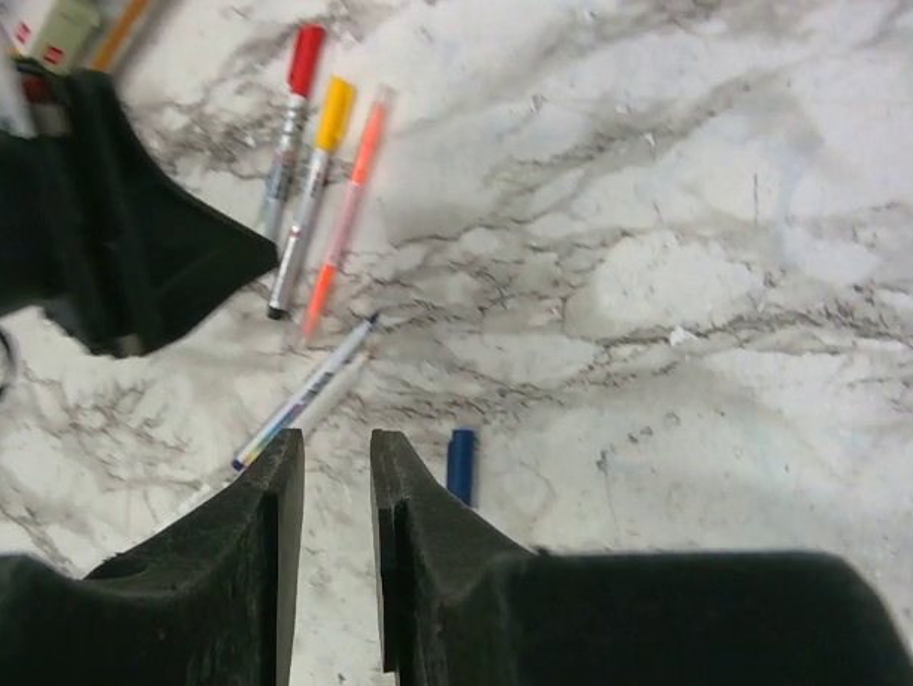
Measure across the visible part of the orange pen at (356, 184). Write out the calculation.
Real size ≈ 15.1 cm
Endpoints: (307, 339), (387, 87)
Size in the image = √((387 - 307)² + (339 - 87)²) = 264 px
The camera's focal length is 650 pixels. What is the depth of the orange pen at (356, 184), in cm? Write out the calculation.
Depth = focal length · real size / size in the image = 650 · 15.1 / 264 = 37.2 cm
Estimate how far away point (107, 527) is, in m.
0.472
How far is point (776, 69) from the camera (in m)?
0.268
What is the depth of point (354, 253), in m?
0.370
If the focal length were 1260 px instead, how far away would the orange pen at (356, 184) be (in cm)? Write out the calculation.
Depth = focal length · real size / size in the image = 1260 · 15.1 / 264 = 72.1 cm
